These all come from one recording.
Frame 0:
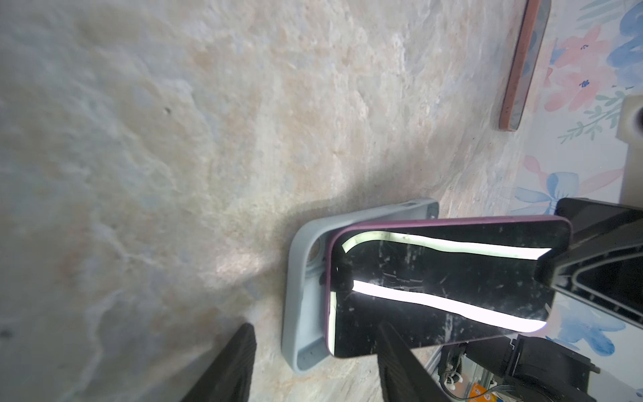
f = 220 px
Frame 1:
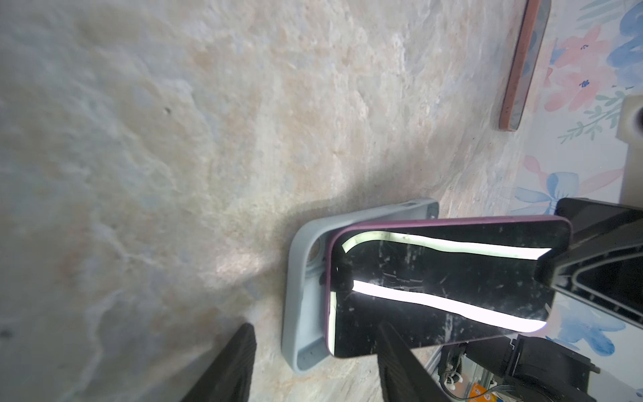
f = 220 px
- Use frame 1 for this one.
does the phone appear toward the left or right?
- Right.
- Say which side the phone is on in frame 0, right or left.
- Right.
